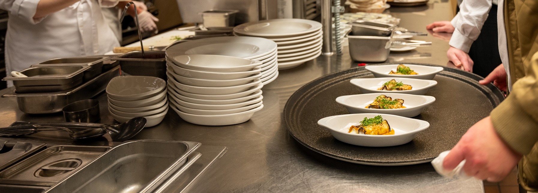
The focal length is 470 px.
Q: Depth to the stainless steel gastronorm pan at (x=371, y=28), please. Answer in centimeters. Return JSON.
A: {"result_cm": 169.8}
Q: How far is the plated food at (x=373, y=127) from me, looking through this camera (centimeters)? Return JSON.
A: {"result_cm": 108.1}
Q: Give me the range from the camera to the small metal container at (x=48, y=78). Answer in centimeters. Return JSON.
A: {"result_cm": 127.2}
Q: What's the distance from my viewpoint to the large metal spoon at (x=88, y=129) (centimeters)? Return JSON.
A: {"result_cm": 115.6}
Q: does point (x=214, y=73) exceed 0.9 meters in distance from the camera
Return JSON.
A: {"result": true}
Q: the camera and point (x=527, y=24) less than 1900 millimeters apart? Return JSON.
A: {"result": true}
